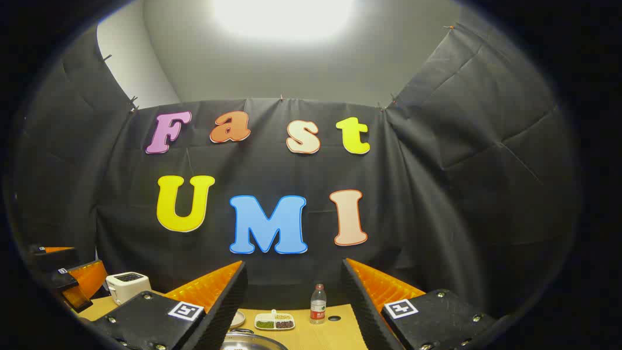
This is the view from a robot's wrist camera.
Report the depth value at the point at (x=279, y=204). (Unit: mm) Measured from the camera, the point at (x=279, y=204) is 846 millimeters away.
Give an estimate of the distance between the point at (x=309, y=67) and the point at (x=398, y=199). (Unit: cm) The segment joining the point at (x=309, y=67) and the point at (x=398, y=199) has a length of 209.4 centimeters.
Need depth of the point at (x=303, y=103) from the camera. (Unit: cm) The point at (x=303, y=103) sits 113.5 centimeters from the camera.
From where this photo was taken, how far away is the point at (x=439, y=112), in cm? The point at (x=439, y=112) sits 66.3 centimeters from the camera.
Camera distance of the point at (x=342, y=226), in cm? Along the camera's viewing axis, the point at (x=342, y=226) is 84.2 centimeters out.
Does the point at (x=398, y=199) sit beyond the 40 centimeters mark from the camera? Yep
